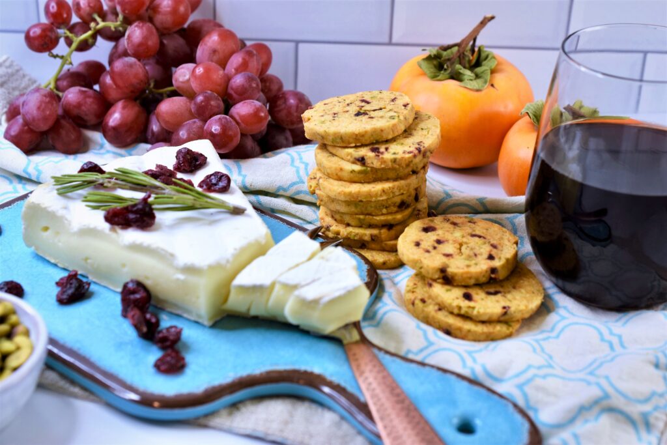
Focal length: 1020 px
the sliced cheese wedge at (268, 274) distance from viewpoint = 443 millimetres
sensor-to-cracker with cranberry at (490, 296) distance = 463 millimetres
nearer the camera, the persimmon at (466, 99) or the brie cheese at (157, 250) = the brie cheese
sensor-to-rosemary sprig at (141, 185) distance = 492 millimetres
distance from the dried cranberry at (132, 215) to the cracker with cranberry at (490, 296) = 166 millimetres
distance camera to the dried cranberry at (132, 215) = 462 millimetres
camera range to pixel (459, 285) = 467 millimetres
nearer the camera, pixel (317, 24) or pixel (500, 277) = pixel (500, 277)
